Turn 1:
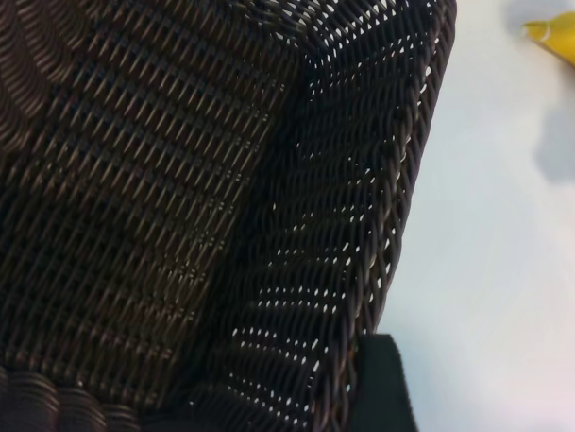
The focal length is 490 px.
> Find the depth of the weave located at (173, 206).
Roughly 25.1 centimetres.
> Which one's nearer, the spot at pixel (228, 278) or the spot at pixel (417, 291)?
The spot at pixel (228, 278).
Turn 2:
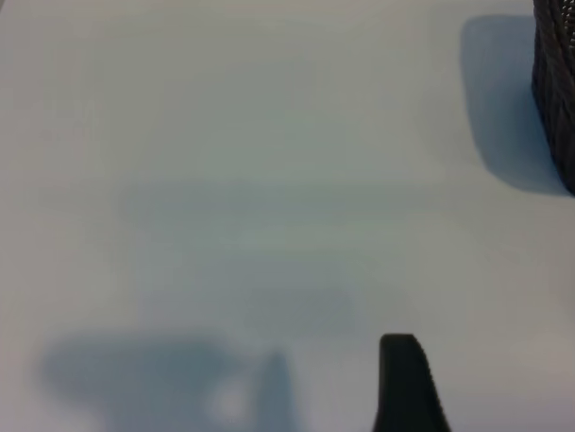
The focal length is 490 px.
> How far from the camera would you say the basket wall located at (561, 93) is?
Roughly 28.1 centimetres.
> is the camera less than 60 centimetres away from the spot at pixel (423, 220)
Yes.
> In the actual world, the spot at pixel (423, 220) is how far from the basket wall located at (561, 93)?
Roughly 10.6 centimetres.
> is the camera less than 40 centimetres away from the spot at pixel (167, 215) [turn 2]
Yes.
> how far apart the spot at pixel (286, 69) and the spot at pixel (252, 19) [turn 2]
Roughly 6.1 centimetres.
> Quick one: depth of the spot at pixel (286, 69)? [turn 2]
Roughly 36.4 centimetres.
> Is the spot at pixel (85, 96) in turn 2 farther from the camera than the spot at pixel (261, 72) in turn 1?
Yes.
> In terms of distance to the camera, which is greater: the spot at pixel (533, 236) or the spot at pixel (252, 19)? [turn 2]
The spot at pixel (252, 19).
